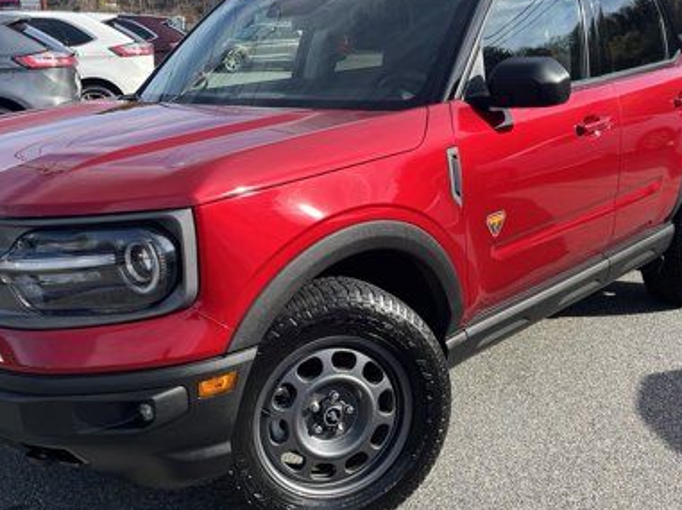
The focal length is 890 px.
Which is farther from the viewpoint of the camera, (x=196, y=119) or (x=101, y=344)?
(x=196, y=119)

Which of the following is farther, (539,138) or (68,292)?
(539,138)

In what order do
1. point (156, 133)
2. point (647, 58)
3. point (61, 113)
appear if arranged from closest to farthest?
point (156, 133), point (61, 113), point (647, 58)

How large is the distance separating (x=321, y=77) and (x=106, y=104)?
100 cm

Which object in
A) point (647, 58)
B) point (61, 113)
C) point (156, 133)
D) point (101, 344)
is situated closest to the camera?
point (101, 344)

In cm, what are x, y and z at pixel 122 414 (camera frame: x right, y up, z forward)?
(-58, -43, 238)

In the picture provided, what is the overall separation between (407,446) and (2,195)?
1514 millimetres

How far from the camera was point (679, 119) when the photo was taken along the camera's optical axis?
4498mm

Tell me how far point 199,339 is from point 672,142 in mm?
2995

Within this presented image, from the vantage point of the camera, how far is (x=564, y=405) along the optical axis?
3.90 metres

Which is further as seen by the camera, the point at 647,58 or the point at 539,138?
the point at 647,58

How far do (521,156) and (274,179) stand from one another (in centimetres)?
119

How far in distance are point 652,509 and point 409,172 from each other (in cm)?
142

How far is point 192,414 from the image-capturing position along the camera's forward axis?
241 centimetres

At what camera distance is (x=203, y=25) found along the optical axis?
4291mm

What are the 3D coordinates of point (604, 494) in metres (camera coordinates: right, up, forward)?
(0.93, -0.85, 3.16)

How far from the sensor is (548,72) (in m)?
3.05

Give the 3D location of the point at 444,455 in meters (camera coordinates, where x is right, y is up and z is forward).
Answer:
(0.40, -0.78, 3.47)

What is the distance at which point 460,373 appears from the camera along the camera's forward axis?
428 cm

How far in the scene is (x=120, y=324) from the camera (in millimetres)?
2360

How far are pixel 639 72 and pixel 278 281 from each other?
252 centimetres

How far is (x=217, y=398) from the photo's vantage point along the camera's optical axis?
8.04 ft

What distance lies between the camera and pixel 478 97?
3.22 metres
